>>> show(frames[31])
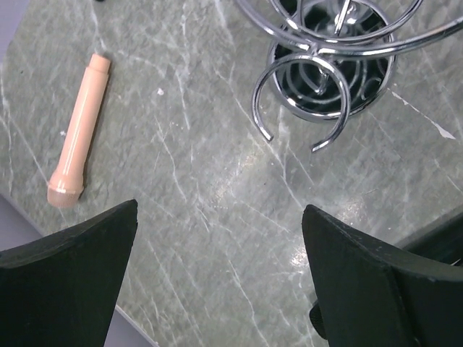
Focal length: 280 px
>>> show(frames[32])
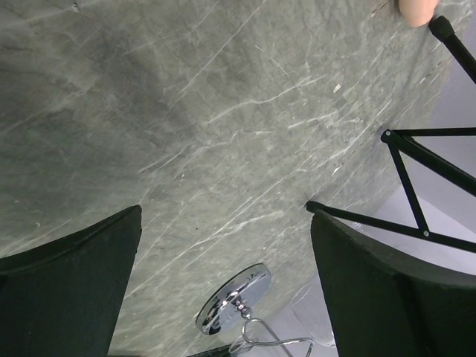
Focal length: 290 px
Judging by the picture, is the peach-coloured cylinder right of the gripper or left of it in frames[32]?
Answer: right
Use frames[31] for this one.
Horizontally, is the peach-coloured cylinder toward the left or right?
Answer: left
